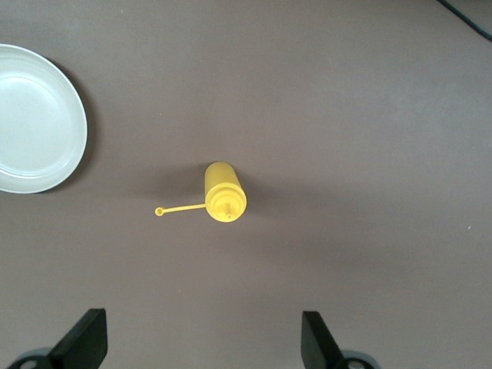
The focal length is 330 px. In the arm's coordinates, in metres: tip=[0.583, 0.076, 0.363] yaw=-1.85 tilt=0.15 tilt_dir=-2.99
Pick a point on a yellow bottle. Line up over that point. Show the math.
Yellow bottle: pixel (224, 204)
Going straight down, the gripper lands at: (205, 201)
Gap right in the image ≈ 0.020 m
Gap up in the image ≈ -0.001 m
Image right, in the arm's axes = (cos(yaw), sin(yaw)) = (cos(-1.85), sin(-1.85)) = (-0.276, -0.961)
Image up, in the arm's axes = (-sin(yaw), cos(yaw)) = (0.961, -0.276)
Move = gap right * image right + gap up * image up = 0.020 * (-0.276, -0.961) + (-0.001) * (0.961, -0.276) = (-0.006, -0.019) m
Target = tip + move = (0.583, 0.076) + (-0.006, -0.019) = (0.577, 0.057) m
Distance to move = sqrt((-0.006)^2 + (-0.019)^2) = 0.01992 m
Already lined up (within 0.02 m)? 0.01992 < 0.02, so yes
